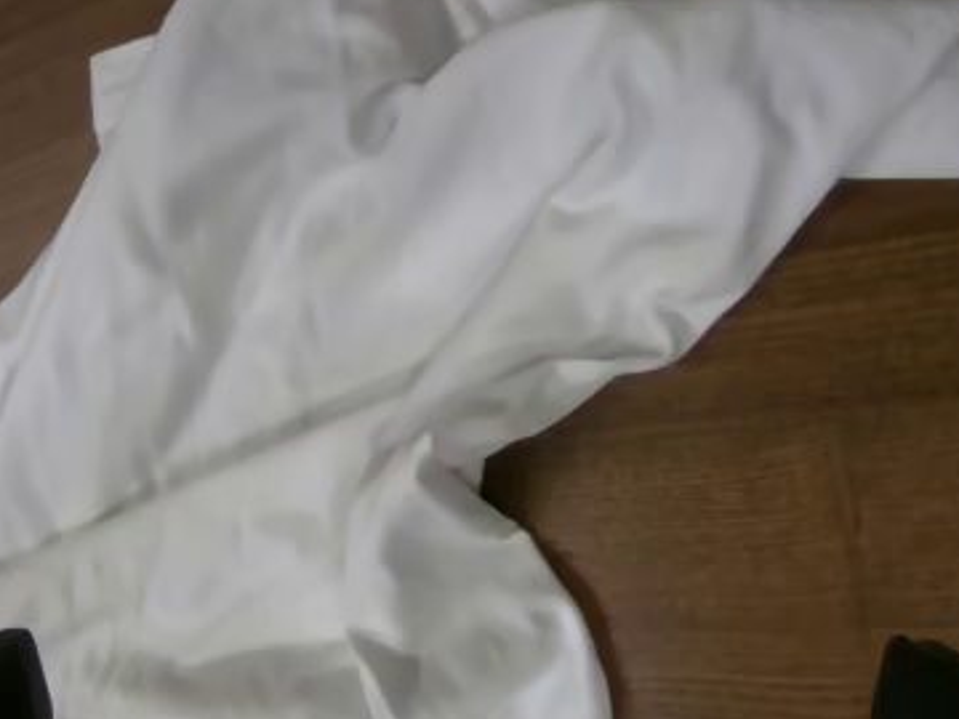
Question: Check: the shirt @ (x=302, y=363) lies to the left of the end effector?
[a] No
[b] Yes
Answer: b

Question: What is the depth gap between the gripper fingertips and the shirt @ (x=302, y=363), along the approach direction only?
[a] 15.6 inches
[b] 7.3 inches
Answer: b

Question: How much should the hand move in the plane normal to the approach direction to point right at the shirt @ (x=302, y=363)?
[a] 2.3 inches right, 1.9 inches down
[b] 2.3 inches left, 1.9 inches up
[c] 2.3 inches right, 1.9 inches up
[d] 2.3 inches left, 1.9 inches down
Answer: d

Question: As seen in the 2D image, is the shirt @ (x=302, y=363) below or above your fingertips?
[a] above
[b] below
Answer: a

